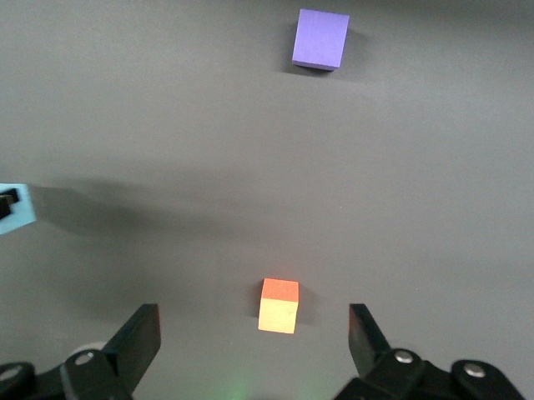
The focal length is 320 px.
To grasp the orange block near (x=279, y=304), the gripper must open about 2.4 in.
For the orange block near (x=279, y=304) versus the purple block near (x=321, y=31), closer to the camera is the purple block.
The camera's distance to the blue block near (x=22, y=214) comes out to 19.2 in.
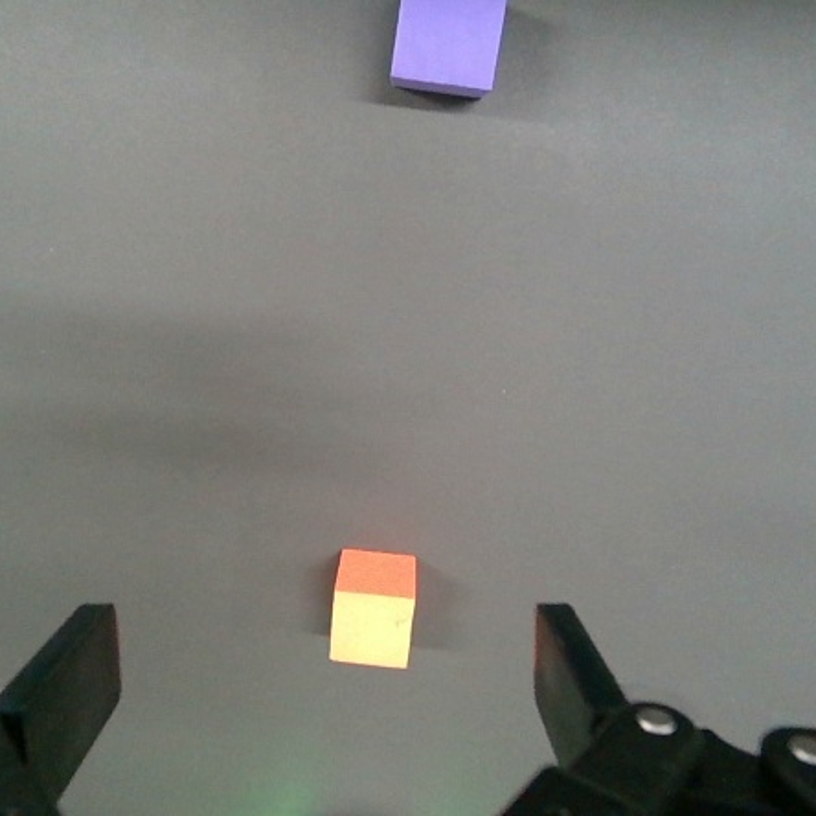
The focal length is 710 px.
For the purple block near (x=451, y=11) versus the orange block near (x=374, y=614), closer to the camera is the purple block.
